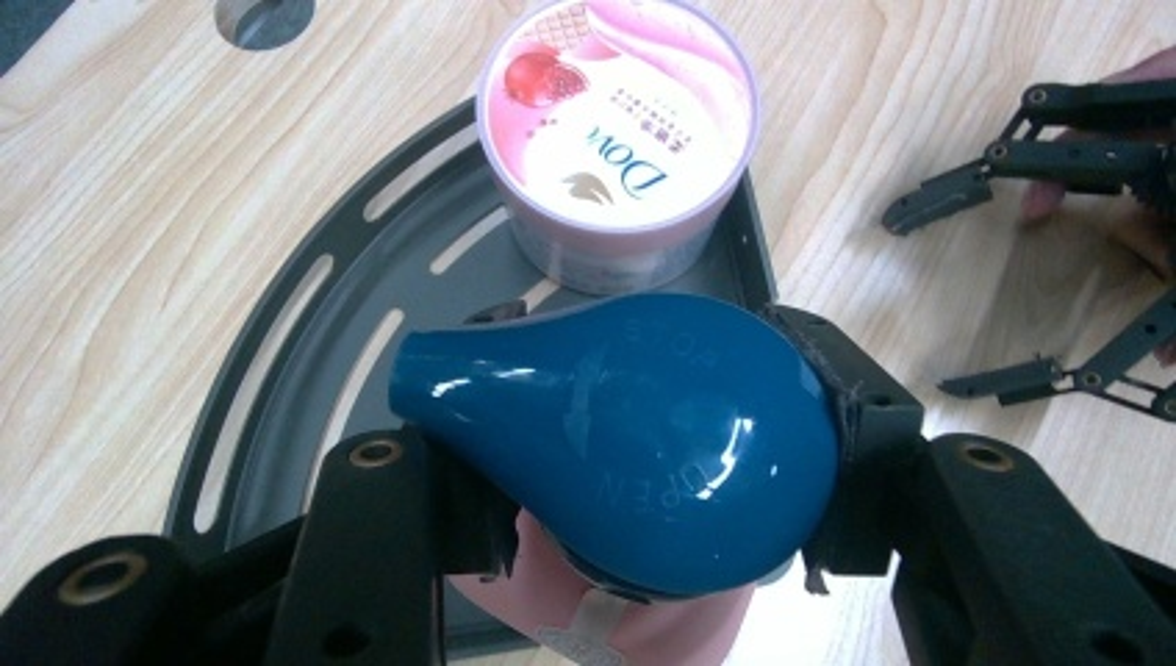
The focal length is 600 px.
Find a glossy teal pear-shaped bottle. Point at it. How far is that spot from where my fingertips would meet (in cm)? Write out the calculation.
Where the fingertips would meet: at (639, 373), depth ≈ 11.4 cm
Glossy teal pear-shaped bottle: at (630, 428), depth ≈ 7.3 cm
Forward = object depth − fingertip depth = 7.3 − 11.4 = -4.1 cm
Right of the fingertips ≈ -0.4 cm
Down from the fingertips ≈ 0.4 cm
Total distance = √(forward² + right² + down²) = √((-4.1)² + (-0.4)² + 0.4²) = 4.1 cm
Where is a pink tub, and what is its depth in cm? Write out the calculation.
Pixel: (619, 126)
Edge pixels: (483, 147), (753, 147)
Size in pixels = 753 − 483 = 270 px
True size ≈ 9.0 cm
Distance from the camera = focal length × true size / size in pixels = 600 × 9.0 / 270 = 20.0 cm
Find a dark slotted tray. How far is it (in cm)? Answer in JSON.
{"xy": [298, 376], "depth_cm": 25.0}
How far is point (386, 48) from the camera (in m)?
0.295
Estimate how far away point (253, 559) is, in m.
0.068
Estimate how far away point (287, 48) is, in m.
0.296
